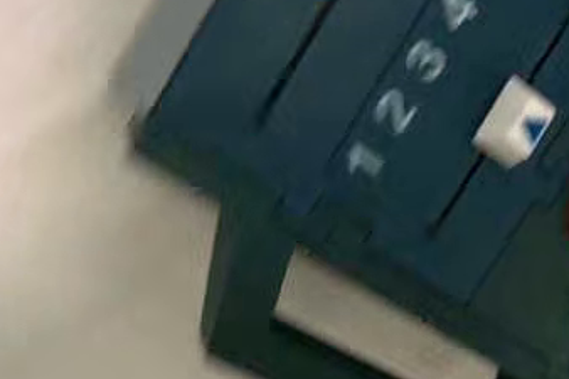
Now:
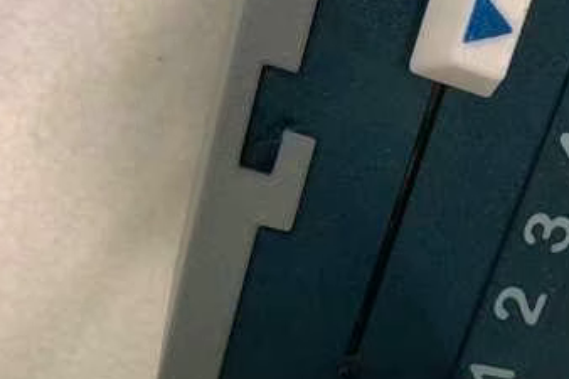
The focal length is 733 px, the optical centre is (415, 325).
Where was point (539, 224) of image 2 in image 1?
[422, 50]
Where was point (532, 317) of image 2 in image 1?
[402, 126]
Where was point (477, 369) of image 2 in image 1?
[353, 157]
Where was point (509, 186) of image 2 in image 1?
[407, 14]
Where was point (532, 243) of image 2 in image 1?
[414, 64]
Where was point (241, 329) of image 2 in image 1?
[194, 50]
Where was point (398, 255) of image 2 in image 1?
[321, 36]
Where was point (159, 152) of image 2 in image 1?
out of view
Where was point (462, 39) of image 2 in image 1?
out of view
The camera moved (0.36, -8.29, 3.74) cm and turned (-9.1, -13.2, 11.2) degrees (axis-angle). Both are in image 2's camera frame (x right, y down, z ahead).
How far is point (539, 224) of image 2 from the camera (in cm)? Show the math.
Match in image 1: (422, 50)
Lens distortion: small
With the camera's turn undone = (422, 50) rotated by (9.1, 13.2, -11.2) degrees = (529, -113)
Shift in y = -113 - 224 = -337 px
Pixels from centre = -113 - 325 = -438 px
Depth = (focal length * move down - pixels from centre * move ahead) / shift = (733 * (-8.29) - (-438) * 3.74) / (-337) = (-6076.57 - (-1638.12)) / (-337) = -4438.45 / (-337) = 13.2 cm
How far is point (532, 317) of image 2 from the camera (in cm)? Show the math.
Match in image 1: (402, 126)
Lens distortion: small
With the camera's turn undone = (402, 126) rotated by (9.1, 13.2, -11.2) degrees = (523, -20)
Shift in y = -20 - 317 = -337 px
Pixels from centre = -20 - 325 = -345 px
Depth = (focal length * move down - pixels from centre * move ahead) / shift = (733 * (-8.29) - (-345) * 3.74) / (-337) = (-6076.57 - (-1290.3)) / (-337) = -4786.27 / (-337) = 14.2 cm
